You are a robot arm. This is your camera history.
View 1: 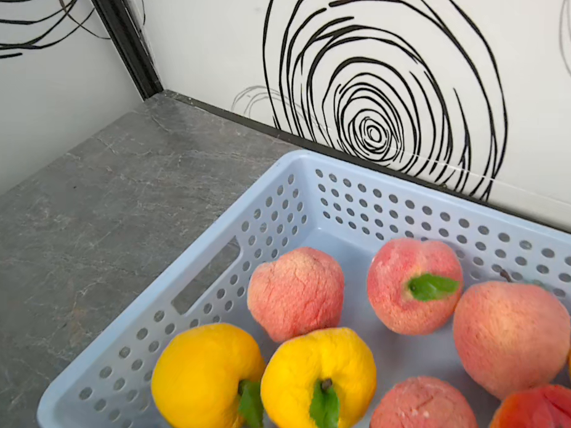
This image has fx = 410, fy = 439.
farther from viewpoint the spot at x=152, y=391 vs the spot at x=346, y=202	The spot at x=346, y=202.
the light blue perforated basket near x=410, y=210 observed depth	315 mm.
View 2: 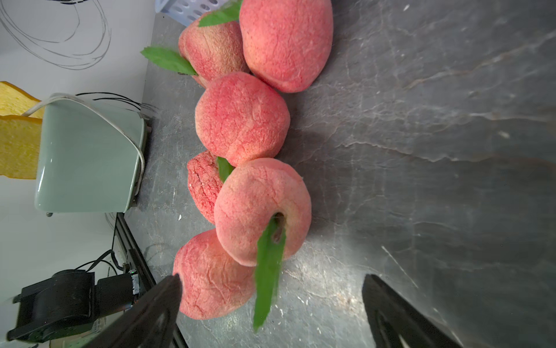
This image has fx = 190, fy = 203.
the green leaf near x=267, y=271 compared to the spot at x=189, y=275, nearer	The green leaf near x=267, y=271.
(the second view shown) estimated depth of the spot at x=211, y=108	136 mm.
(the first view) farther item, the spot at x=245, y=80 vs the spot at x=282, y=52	The spot at x=245, y=80.
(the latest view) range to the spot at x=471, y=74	98 mm.
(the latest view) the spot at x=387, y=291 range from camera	79 mm.
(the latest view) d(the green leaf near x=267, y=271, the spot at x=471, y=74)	140 mm.
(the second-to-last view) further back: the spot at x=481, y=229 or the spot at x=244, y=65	The spot at x=244, y=65.
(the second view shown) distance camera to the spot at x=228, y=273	148 mm.
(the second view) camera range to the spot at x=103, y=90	544 mm.
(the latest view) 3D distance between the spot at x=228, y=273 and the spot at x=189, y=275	29 mm.
